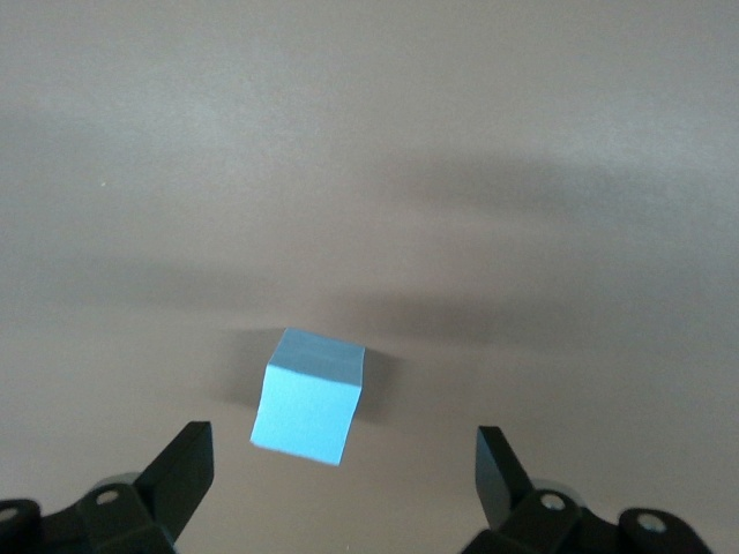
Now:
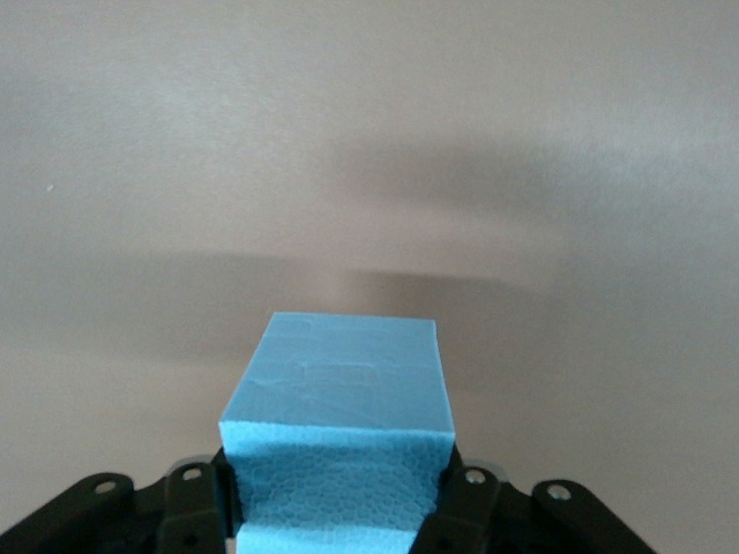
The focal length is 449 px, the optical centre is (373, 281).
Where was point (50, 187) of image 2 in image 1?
[102, 184]
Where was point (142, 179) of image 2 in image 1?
[175, 175]
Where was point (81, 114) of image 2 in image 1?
[127, 124]
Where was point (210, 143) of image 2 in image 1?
[230, 144]
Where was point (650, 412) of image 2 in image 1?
[609, 365]
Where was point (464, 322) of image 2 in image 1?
[443, 288]
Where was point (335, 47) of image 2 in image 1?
[328, 64]
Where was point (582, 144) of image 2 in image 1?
[534, 135]
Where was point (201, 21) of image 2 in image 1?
[221, 47]
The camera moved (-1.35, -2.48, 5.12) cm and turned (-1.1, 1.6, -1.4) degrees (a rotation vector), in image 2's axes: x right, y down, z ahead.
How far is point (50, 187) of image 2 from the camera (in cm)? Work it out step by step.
In image 1: (102, 184)
Lens distortion: small
With the camera's turn undone = (102, 184) rotated by (1.1, -1.6, 1.4) degrees = (86, 166)
Shift in x = 86 - 50 = 36 px
Pixels from centre = 86 - 373 = -287 px
Depth = (focal length × move right - pixels from centre × move ahead) / shift = (449 × (-1.35) - (-287) × 5.12) / 36 = (-606.15 - (-1469.44)) / 36 = 863.29 / 36 = 24.0 cm
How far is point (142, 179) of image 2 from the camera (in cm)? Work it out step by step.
In image 1: (175, 175)
Lens distortion: small
With the camera's turn undone = (175, 175) rotated by (1.1, -1.6, 1.4) degrees = (162, 159)
Shift in x = 162 - 142 = 20 px
Pixels from centre = 162 - 373 = -211 px
Depth = (focal length × move right - pixels from centre × move ahead) / shift = (449 × (-1.35) - (-211) × 5.12) / 20 = (-606.15 - (-1080.32)) / 20 = 474.17 / 20 = 23.7 cm
